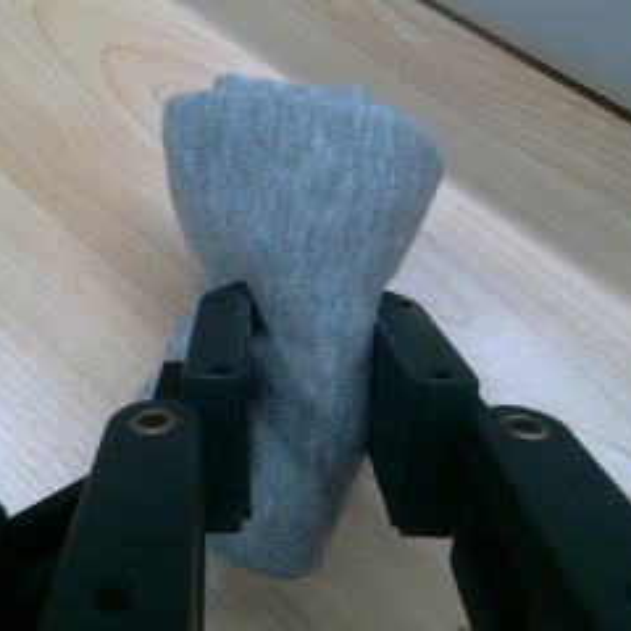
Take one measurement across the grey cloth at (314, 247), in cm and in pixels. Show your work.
Real size ≈ 6.3 cm
Edge pixels: (296, 85), (342, 500)
Apparent size = √((342 − 296)² + (500 − 85)²) = 418 px
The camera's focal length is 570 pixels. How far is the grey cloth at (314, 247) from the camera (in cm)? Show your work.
Depth = focal length × real size ÷ apparent size = 570 × 6.3 ÷ 418 = 8.6 cm
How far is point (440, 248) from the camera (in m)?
0.138
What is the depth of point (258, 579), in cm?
11.5
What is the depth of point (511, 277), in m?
0.134
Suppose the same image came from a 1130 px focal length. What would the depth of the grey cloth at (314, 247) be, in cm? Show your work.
Depth = focal length × real size ÷ apparent size = 1130 × 6.3 ÷ 418 = 17.0 cm
